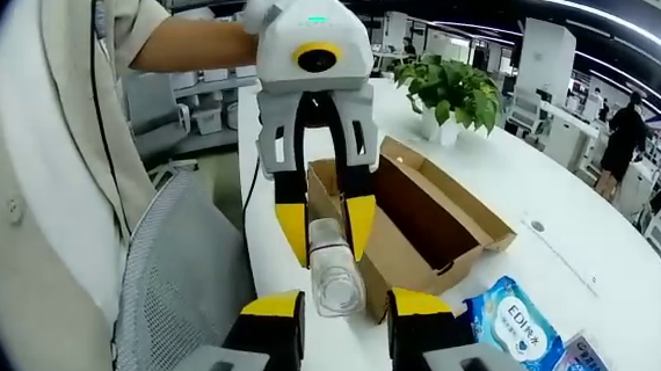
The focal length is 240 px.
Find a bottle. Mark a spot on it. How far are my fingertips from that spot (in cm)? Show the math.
Where the fingertips would meet: at (365, 284), depth: about 12.8 cm
Bottle: at (338, 288), depth: about 12.1 cm
Forward = object depth - fingertip depth = 12.1 - 12.8 = -0.7 cm
Right of the fingertips: about -1.5 cm
Down from the fingertips: about 0.0 cm
Distance = sqrt(forward^2 + right^2 + down^2) = sqrt((-0.7)^2 + (-1.5)^2 + 0.0^2) = 1.7 cm
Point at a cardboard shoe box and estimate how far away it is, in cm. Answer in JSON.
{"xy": [433, 228], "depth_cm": 37.6}
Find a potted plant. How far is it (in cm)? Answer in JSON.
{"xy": [456, 93], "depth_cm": 64.3}
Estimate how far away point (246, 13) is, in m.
0.117
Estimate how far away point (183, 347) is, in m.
0.170
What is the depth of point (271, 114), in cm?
16.6
